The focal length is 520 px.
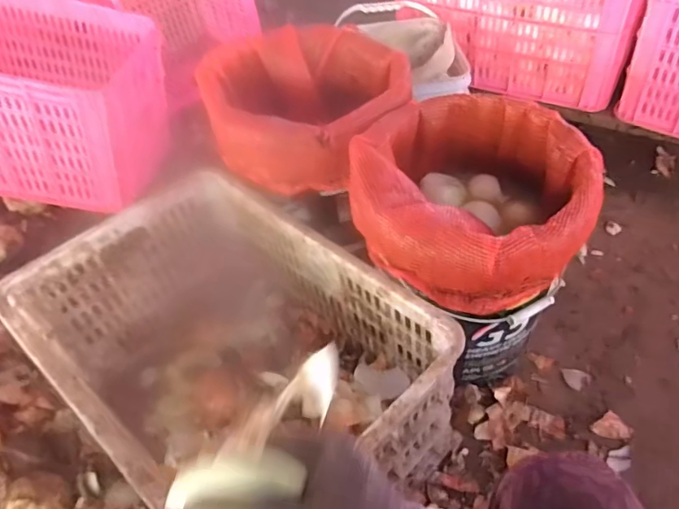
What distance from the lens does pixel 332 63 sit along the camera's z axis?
946mm

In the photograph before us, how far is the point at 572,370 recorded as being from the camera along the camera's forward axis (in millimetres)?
851

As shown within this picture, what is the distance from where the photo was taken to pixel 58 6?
4.129 feet

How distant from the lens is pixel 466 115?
2.569 feet

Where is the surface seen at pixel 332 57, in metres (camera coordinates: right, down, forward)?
(-0.009, -0.348, 0.946)

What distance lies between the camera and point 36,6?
126.2 centimetres

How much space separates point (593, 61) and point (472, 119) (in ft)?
1.560

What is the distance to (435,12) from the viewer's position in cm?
116.5

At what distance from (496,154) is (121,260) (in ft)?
2.008

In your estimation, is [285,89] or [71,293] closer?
[71,293]

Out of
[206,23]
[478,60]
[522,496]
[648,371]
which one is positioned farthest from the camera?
[206,23]

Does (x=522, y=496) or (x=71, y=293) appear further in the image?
(x=71, y=293)

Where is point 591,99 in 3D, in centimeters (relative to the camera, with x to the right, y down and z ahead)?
(56.5, -34.7, 113.3)

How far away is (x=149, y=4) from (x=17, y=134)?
71.6cm

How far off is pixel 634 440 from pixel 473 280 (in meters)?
0.430

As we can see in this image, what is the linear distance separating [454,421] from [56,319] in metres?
0.621

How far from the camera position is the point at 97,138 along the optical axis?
106.9cm

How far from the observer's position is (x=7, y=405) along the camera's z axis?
2.843 feet

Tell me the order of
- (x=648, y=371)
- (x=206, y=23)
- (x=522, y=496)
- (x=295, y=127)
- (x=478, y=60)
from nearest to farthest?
(x=522, y=496)
(x=295, y=127)
(x=648, y=371)
(x=478, y=60)
(x=206, y=23)

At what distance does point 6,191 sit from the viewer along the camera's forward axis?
1156 mm

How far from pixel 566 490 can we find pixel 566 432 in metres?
0.521

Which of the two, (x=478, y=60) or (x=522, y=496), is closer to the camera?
(x=522, y=496)

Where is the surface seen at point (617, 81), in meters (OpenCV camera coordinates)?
(0.598, -0.371, 1.083)
